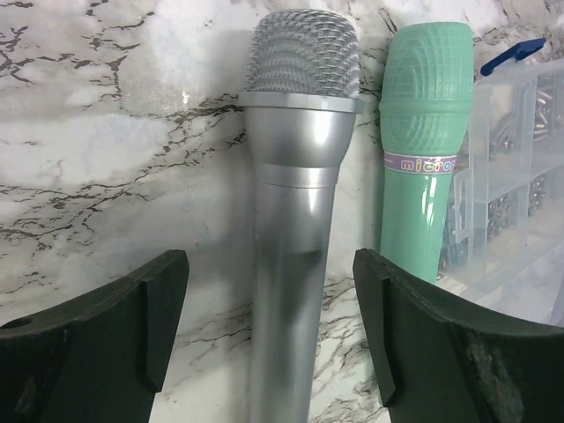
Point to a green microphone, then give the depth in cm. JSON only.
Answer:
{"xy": [423, 158], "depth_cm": 17.1}

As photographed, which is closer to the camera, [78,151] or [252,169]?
[78,151]

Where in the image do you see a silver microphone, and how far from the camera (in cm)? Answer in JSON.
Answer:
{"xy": [295, 220], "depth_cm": 13.7}

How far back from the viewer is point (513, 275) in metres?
0.251

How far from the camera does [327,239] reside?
5.89 inches

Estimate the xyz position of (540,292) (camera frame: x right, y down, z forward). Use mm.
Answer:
(267, 82, 356)

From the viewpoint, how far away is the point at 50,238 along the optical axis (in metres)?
0.128

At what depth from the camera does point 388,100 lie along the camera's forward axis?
6.83 inches

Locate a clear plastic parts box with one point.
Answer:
(520, 175)

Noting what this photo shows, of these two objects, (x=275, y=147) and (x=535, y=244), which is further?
(x=535, y=244)

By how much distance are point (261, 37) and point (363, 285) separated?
0.339ft

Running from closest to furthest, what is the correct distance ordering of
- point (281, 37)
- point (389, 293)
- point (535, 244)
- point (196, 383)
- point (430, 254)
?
point (389, 293), point (281, 37), point (196, 383), point (430, 254), point (535, 244)

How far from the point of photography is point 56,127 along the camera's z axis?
0.122 m

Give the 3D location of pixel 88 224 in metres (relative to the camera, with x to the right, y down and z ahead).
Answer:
(-0.076, 0.004, 0.133)

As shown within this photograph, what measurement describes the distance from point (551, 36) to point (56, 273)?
0.364 m

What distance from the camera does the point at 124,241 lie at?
14.1 cm

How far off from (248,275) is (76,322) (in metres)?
0.104

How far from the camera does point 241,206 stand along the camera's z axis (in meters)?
0.164

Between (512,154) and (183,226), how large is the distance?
24.7 centimetres

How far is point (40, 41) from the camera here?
0.376 ft
